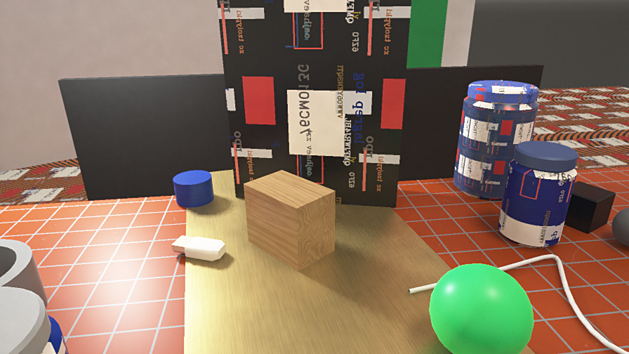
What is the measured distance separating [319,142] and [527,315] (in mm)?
290

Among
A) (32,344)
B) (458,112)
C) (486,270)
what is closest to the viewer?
(32,344)

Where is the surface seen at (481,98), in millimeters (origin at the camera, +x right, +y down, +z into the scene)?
(198, -93, 487)

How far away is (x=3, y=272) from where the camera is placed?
359 mm

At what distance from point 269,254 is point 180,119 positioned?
0.478 m

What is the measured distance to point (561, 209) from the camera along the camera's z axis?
0.400m

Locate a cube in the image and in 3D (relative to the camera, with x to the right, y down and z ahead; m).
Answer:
(588, 207), at (0.292, 0.033, 0.438)

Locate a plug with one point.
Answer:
[199,248]

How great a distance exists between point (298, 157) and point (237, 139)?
7.8 centimetres

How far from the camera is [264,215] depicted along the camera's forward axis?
400mm

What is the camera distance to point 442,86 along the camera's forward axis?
83.9cm

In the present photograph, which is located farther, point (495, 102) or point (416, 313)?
point (495, 102)

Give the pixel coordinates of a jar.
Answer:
[538,193]

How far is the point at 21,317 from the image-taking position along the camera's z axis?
201 millimetres

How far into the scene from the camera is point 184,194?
50.4 cm

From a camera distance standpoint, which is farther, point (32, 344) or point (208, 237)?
point (208, 237)

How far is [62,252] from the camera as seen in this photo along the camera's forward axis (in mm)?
425

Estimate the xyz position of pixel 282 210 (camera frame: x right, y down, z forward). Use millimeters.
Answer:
(-29, 30, 376)

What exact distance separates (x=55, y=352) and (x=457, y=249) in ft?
1.150

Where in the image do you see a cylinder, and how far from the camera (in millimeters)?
(193,188), 501 millimeters

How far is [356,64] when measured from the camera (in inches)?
17.52
